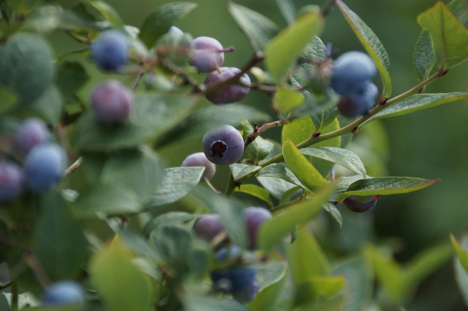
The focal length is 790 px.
What's the depth to the berry cluster seen at (232, 254) in inches? A rough figure will do. -> 9 inches
Which of the berry stem seen at (357, 122) and the green leaf seen at (137, 125) is the camera farther from? -> the berry stem
The reddish purple berry seen at (229, 89) or the blueberry seen at (44, 166), farther from camera? -> the reddish purple berry
